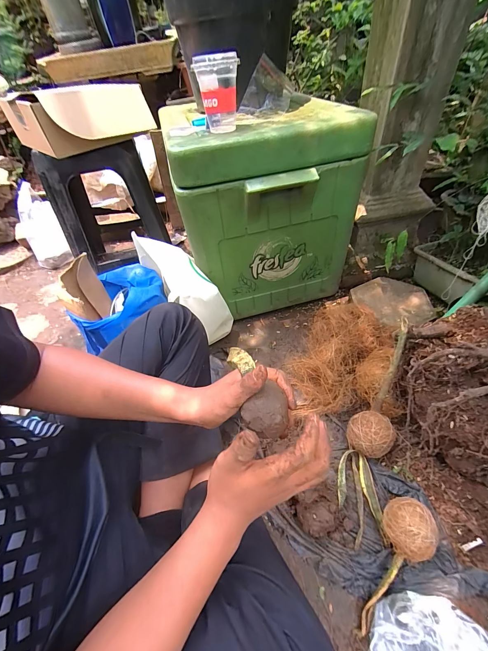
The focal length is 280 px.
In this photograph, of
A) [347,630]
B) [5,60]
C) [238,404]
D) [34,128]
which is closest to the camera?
[238,404]

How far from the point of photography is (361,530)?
49.1 cm

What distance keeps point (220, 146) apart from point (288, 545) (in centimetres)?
73.8

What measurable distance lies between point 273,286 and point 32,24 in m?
2.29

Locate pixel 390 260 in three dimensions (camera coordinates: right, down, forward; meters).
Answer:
(0.379, -0.169, 0.722)

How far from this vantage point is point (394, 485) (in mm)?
526

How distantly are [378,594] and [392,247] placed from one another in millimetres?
700

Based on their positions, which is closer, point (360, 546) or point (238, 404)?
point (238, 404)

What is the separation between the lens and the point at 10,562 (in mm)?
238

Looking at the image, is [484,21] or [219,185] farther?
[484,21]

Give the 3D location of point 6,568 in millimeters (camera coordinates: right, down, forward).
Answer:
(-198, 203, 232)

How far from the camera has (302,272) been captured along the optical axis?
0.79m

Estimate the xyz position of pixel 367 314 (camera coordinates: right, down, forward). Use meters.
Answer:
(0.303, -0.027, 0.679)

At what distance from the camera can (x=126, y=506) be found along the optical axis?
391mm

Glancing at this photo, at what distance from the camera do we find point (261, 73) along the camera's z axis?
68.2 centimetres

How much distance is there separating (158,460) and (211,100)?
0.66 metres

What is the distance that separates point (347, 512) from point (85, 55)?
1.80 metres

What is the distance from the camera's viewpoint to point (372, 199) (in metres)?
0.83

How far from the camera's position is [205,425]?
346 millimetres

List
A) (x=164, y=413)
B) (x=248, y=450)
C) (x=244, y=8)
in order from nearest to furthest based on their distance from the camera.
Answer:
(x=248, y=450) < (x=164, y=413) < (x=244, y=8)

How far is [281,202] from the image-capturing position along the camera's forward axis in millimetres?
634

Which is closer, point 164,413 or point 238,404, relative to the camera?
point 238,404

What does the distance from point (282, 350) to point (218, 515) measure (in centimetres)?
53.5
